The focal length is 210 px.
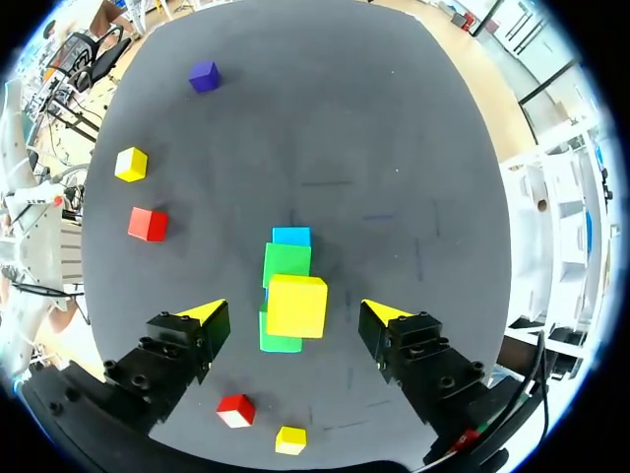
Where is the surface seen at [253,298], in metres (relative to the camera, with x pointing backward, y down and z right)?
(-0.186, 0.064, -0.046)

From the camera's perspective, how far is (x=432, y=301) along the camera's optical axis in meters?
0.190

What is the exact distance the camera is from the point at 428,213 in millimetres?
198

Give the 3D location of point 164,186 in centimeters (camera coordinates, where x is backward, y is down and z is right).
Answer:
(-19.3, -4.8, -15.3)

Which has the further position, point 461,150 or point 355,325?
point 461,150

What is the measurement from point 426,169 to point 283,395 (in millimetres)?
302

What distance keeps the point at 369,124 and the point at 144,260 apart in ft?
0.977

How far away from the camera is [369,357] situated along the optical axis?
183 mm

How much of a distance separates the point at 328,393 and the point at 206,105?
366 mm

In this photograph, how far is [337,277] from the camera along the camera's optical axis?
19.0cm

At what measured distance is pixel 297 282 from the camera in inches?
4.13

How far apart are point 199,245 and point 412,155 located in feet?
0.819

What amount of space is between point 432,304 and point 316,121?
239 millimetres

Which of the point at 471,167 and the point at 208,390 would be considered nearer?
the point at 208,390

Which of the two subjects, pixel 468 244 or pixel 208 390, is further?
pixel 468 244

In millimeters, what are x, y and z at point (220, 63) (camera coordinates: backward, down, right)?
(-210, -238, -116)

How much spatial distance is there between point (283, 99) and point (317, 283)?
20.6cm

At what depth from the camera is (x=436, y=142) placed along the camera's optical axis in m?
0.206

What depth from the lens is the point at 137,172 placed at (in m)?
0.177

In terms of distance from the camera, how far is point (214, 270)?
0.187m

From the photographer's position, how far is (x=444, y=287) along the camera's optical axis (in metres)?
0.191
